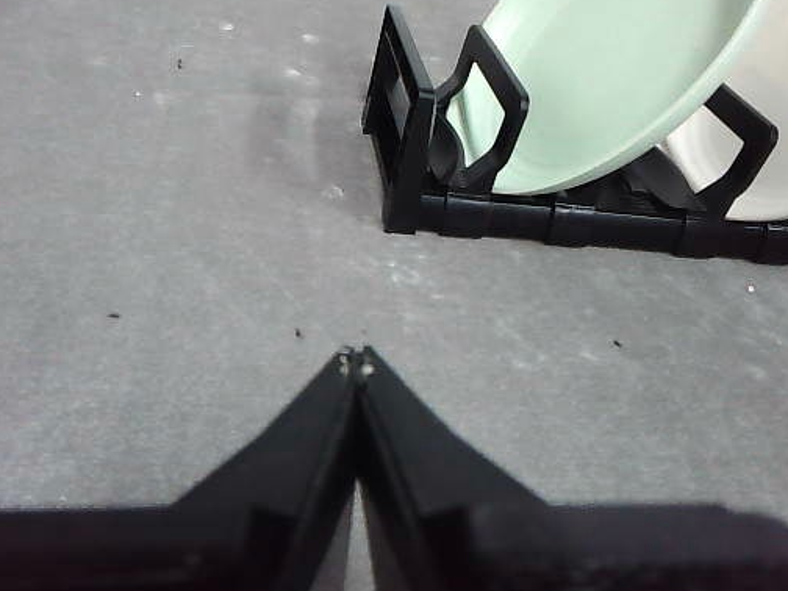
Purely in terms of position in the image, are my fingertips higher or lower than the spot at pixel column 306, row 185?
lower

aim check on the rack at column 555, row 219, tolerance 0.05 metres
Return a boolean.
false

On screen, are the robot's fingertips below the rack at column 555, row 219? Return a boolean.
true

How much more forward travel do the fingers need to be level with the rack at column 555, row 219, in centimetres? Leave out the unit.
24.0

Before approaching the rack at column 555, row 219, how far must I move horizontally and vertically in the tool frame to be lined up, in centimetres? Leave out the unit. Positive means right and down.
(10.7, 5.7)

